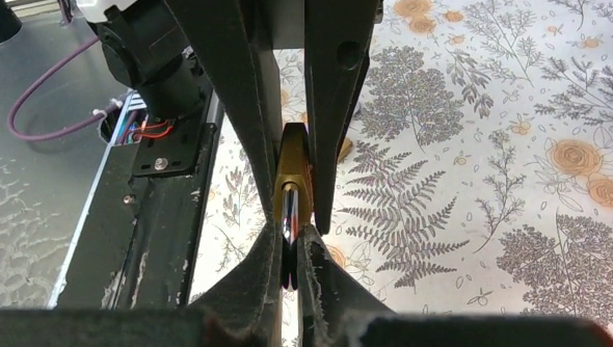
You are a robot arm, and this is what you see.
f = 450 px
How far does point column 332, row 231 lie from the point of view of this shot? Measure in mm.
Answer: 392 millimeters
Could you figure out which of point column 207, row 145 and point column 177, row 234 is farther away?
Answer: Point column 207, row 145
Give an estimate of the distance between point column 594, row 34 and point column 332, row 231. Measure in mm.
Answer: 351 millimeters
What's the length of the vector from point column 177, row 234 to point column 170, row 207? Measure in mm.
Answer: 34 millimeters
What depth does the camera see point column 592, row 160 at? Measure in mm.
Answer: 387 millimeters
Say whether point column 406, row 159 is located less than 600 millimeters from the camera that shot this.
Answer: Yes
